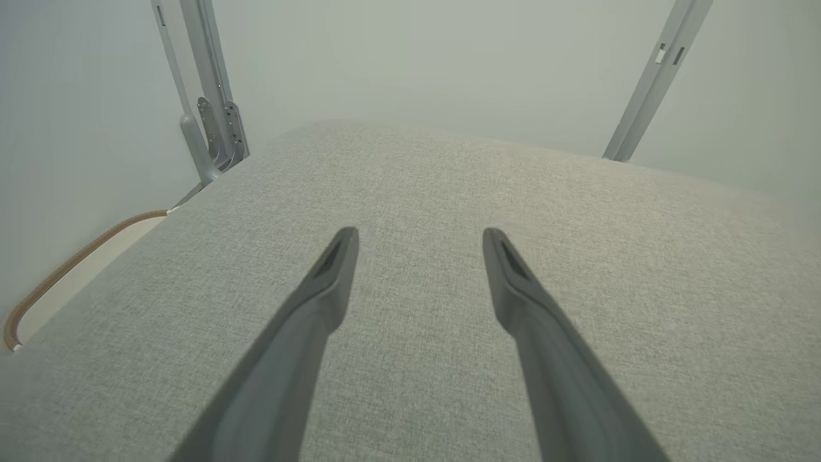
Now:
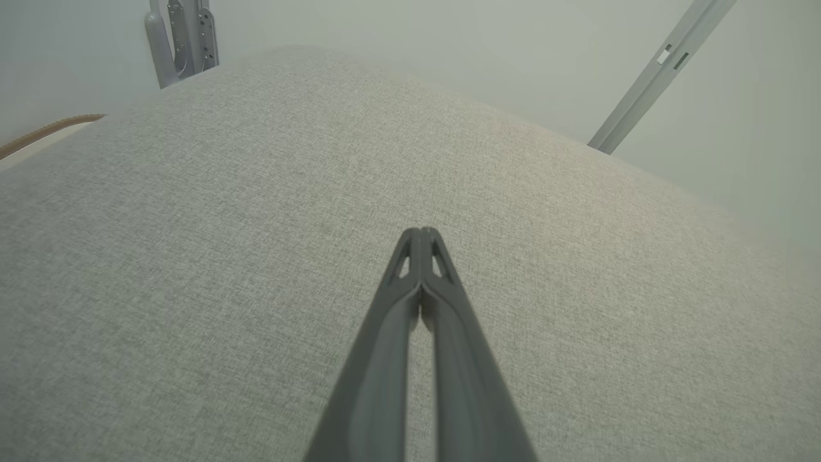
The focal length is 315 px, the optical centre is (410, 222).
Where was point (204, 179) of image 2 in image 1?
[256, 264]
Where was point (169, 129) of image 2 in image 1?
[219, 224]
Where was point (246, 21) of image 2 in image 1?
[265, 105]
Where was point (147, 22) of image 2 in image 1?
[182, 123]
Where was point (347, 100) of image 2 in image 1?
[365, 166]
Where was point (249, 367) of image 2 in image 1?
[318, 431]
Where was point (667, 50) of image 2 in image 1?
[662, 49]
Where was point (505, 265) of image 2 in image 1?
hidden
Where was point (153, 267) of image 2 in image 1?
[225, 350]
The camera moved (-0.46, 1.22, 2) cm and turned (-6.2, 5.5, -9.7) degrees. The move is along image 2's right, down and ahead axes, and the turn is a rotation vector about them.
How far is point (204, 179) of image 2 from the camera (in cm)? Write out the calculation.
In image 1: (256, 264)
Lens distortion: small
Corrected for the turn = (256, 264) rotated by (6.2, -5.5, 9.7) degrees = (215, 201)
Parallax in y = 201 - 179 = 22 px
Pixels from centre = 201 - 222 = -21 px
Depth = (focal length × move down - pixels from centre × move ahead) / parallax = (315 × 1.22 - (-21) × 2) / 22 = (384.3 - (-42)) / 22 = 426.3 / 22 = 19.4 cm
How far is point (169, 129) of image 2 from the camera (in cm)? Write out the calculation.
In image 1: (219, 224)
Lens distortion: too large to triangulate
Depth ≈ 21.9 cm
